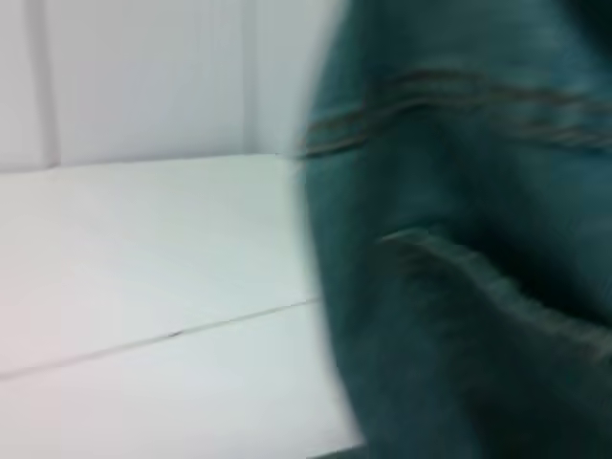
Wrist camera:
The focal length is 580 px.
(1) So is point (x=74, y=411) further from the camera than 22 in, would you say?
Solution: No.
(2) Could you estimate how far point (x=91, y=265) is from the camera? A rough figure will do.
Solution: 21 in.
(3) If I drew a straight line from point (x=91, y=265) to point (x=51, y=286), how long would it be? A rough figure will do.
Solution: 2 in.
